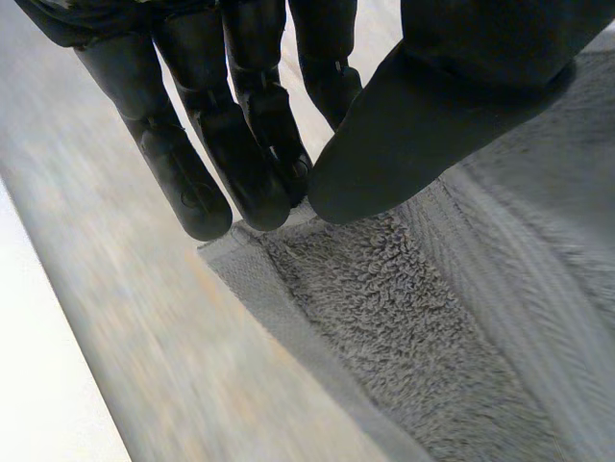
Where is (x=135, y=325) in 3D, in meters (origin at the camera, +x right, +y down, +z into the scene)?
(-0.283, 0.150, 0.615)

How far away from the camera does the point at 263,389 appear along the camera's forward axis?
21.66 inches

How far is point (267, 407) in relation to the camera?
54.2cm

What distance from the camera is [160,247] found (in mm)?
644

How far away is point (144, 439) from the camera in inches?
22.02

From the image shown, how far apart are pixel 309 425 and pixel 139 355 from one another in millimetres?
290

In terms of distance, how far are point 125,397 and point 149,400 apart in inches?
1.72

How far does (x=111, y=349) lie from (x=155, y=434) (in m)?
0.152

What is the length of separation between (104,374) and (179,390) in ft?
0.458

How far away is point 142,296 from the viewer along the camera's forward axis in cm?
62.9

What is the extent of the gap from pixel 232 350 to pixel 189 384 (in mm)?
81

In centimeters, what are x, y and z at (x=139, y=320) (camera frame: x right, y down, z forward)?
(-27.7, 14.1, 61.8)

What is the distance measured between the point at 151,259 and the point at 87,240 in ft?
0.460

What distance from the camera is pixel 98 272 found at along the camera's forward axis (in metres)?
0.658

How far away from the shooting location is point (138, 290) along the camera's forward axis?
0.634 m

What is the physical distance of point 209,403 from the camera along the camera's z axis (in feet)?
1.829

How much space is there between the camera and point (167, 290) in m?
0.621

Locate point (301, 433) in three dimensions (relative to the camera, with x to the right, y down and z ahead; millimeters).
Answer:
(-10, 279, 525)
